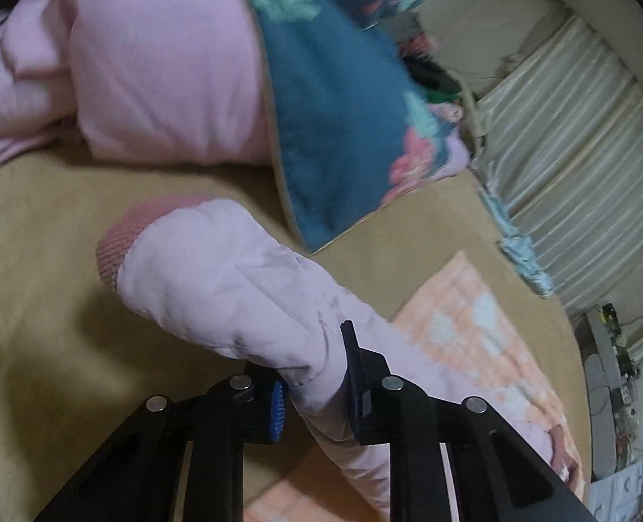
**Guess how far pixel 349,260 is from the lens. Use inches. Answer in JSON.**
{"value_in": 12.9}

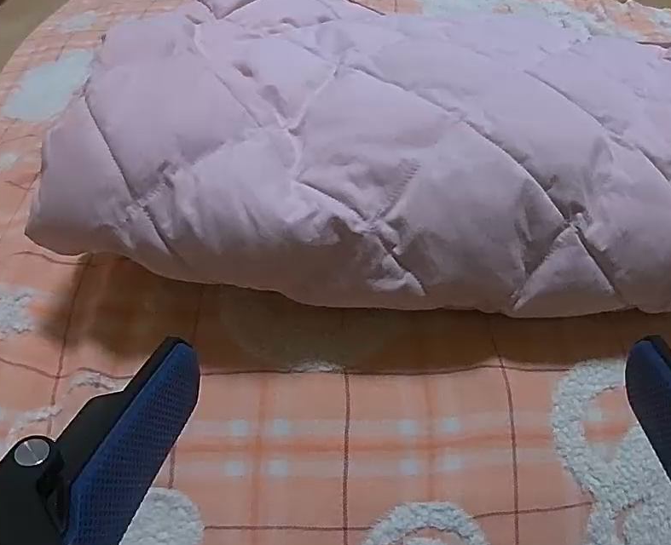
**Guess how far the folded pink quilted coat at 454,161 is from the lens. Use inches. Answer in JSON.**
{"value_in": 9.2}

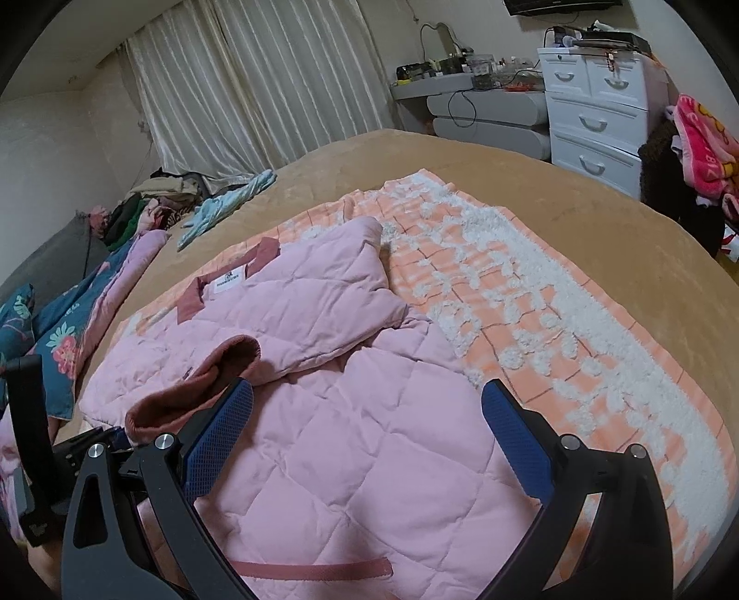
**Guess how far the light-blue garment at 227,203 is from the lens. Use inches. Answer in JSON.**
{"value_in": 39.4}

